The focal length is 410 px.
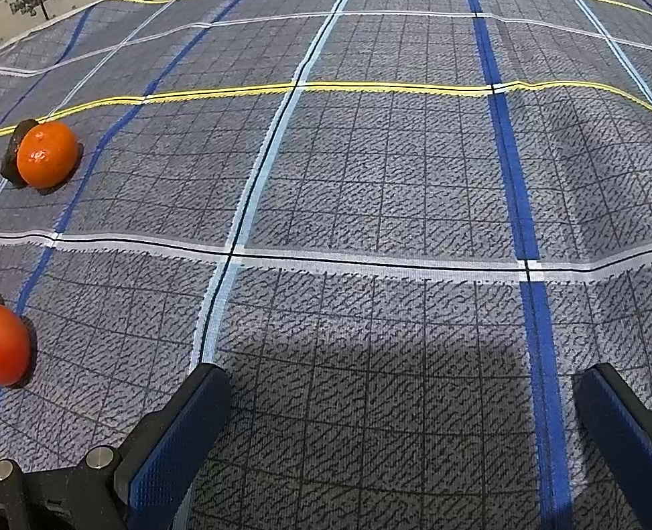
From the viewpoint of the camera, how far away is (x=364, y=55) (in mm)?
216

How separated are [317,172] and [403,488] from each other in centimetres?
12.0

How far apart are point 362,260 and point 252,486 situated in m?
0.08

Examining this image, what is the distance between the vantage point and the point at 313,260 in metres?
0.14

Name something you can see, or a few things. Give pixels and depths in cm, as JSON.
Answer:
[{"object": "blue-grey checked tablecloth", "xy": [407, 170], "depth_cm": 15.7}]

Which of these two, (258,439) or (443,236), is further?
(443,236)

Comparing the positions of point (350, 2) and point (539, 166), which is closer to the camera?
point (539, 166)

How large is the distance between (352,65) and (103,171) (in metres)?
0.15

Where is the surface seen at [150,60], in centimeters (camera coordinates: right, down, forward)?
(-14.0, -15.0, 26.6)

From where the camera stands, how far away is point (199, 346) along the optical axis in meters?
0.13

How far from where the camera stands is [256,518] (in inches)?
3.80

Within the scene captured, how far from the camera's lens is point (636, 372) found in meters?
0.09

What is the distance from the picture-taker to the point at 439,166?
15.6cm

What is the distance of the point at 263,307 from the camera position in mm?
133

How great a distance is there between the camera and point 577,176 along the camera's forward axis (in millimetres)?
133

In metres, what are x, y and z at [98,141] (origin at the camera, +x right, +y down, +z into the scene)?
(-0.139, -0.070, 0.212)

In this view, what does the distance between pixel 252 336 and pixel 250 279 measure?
21 millimetres

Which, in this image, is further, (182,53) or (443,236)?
(182,53)
